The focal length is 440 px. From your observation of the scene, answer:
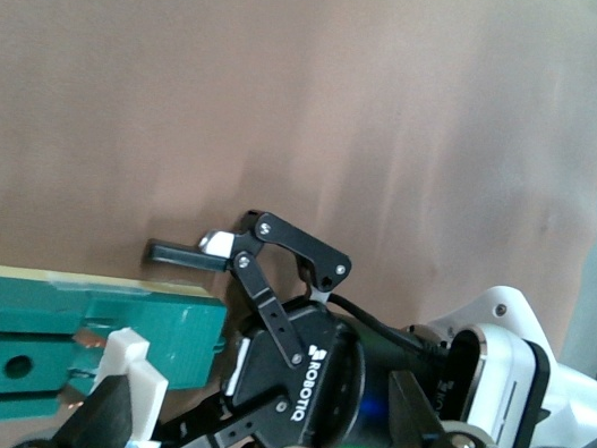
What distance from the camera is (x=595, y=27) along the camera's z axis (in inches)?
18.35

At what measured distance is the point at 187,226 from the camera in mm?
228

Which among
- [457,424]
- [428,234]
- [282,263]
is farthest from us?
[428,234]

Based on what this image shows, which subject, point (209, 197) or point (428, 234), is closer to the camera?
point (209, 197)

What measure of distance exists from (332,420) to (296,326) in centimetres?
5.2

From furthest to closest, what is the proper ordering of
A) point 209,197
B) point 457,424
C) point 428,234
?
point 428,234
point 209,197
point 457,424

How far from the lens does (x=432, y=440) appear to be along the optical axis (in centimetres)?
11.2

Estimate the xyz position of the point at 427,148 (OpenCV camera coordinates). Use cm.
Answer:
(9.9, -5.8, 33.8)

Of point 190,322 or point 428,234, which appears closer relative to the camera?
point 190,322

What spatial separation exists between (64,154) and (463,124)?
0.980 feet

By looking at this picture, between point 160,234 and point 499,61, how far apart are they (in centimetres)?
31.8

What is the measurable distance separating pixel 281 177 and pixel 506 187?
0.269 metres

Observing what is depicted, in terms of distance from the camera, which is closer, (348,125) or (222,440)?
(222,440)

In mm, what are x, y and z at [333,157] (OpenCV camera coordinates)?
(22, -43, 280)

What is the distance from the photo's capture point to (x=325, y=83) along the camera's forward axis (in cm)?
26.4

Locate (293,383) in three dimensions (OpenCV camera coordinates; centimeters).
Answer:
(-0.2, 8.1, 22.3)

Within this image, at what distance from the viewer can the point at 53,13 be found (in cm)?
17.2

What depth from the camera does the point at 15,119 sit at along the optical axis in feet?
0.562

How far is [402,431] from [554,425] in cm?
16.3

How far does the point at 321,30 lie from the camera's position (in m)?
0.253

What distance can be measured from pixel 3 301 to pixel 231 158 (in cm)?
12.6

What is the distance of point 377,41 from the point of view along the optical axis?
0.927 feet

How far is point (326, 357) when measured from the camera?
0.753ft
